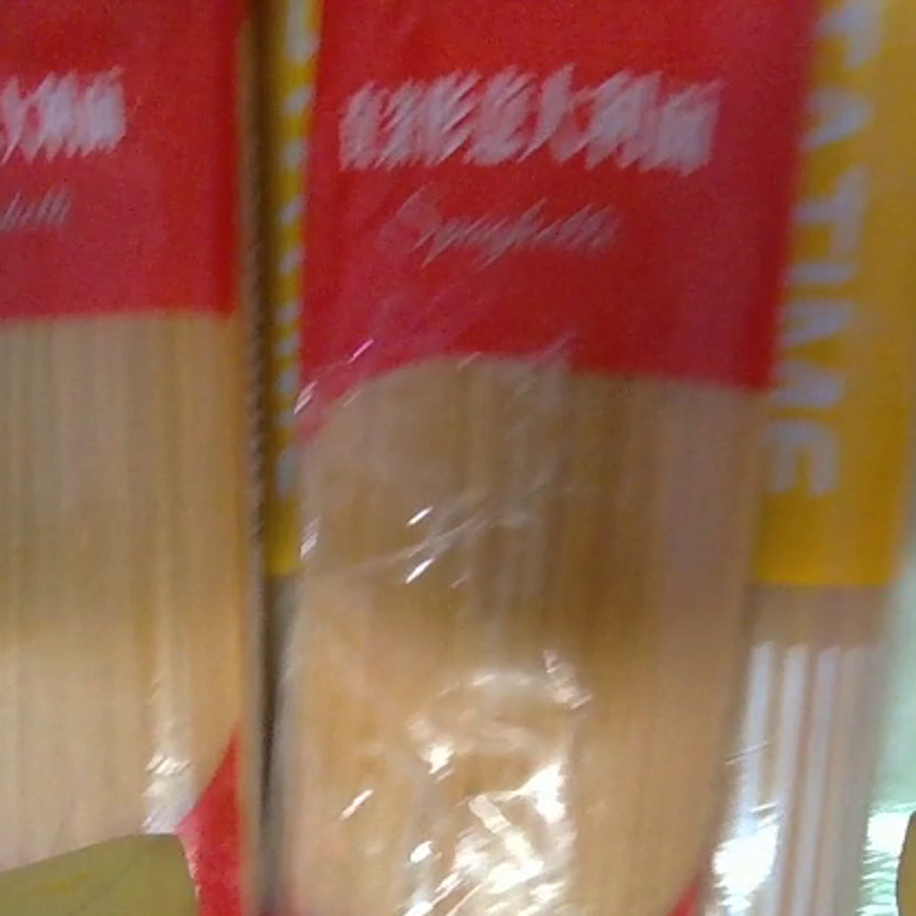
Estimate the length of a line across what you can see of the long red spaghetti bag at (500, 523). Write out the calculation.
True size ≈ 7.7 cm
Opposite edges: (301, 513), (749, 537)
Size in the image = sqrt((749 - 301)^2 + (537 - 513)^2) = 449 px
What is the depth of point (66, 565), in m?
0.16
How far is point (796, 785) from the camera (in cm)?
15.5
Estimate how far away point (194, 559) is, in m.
0.15
